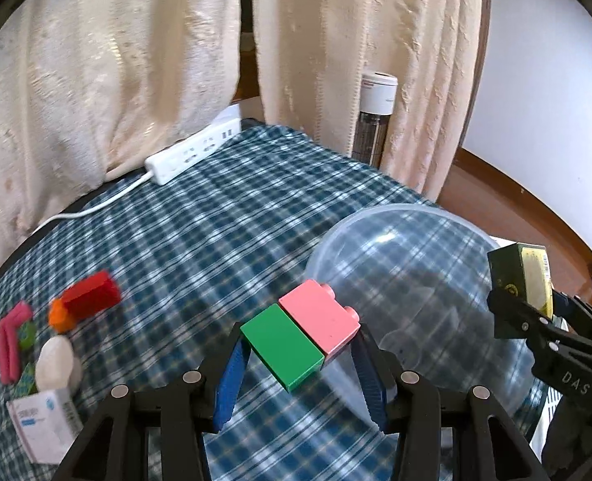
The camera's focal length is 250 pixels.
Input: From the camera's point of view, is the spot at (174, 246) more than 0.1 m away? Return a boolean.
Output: true
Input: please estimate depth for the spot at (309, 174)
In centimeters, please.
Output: 34.4 cm
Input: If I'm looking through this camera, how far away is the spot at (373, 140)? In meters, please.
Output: 0.597 m
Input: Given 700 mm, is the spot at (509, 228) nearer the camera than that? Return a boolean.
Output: false
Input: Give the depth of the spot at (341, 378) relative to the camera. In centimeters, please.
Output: 13.3 cm
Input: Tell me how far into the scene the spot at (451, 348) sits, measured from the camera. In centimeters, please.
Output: 17.0 cm
